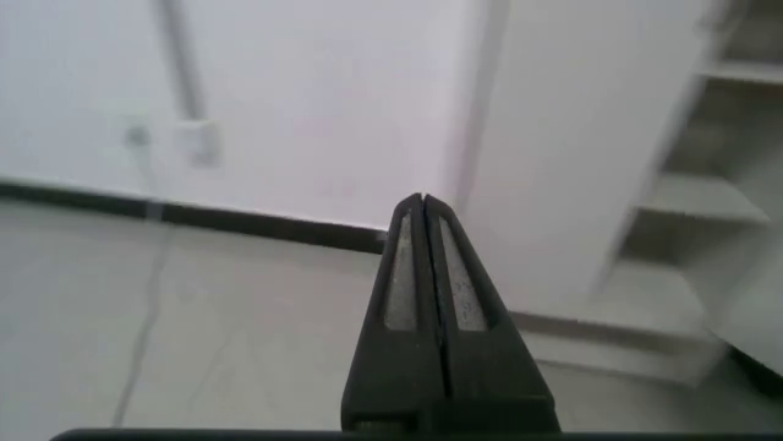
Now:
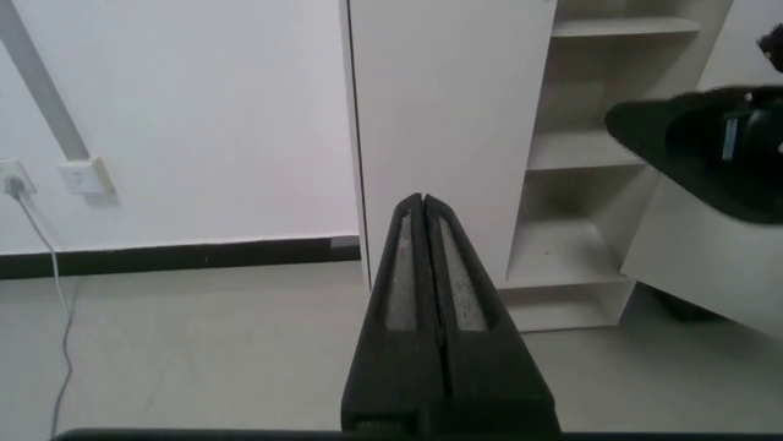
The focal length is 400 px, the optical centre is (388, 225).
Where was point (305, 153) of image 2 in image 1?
[400, 149]
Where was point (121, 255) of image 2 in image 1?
[209, 213]
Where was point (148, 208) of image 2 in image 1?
[243, 175]
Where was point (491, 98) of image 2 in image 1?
[620, 131]
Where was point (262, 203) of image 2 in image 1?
[348, 189]
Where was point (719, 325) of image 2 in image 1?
out of view
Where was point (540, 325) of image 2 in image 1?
[605, 365]
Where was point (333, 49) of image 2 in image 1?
[451, 52]
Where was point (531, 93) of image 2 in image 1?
[665, 133]
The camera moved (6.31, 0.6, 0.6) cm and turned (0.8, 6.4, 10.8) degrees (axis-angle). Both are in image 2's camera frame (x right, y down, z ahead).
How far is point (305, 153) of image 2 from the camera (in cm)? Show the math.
Same point in image 1: (400, 149)
Lens distortion: small
With the camera's turn undone = (400, 149) rotated by (-0.8, -6.4, -10.8) degrees = (342, 158)
Parallax in x = 342 − 305 = 37 px
Pixels from centre = 342 − 388 = -46 px
Depth = (focal length × move right − pixels from centre × move ahead) / parallax = (400 × 6.31 − (-46) × 0.6) / 37 = (2524 − (-27.6)) / 37 = 2551.6 / 37 = 69.0 cm
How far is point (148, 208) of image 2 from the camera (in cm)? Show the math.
Same point in image 1: (243, 175)
Lens distortion: small
With the camera's turn undone = (243, 175) rotated by (-0.8, -6.4, -10.8) degrees = (184, 212)
Parallax in x = 184 − 148 = 36 px
Pixels from centre = 184 − 388 = -204 px
Depth = (focal length × move right − pixels from centre × move ahead) / parallax = (400 × 6.31 − (-204) × 0.6) / 36 = (2524 − (-122.4)) / 36 = 2646.4 / 36 = 73.5 cm
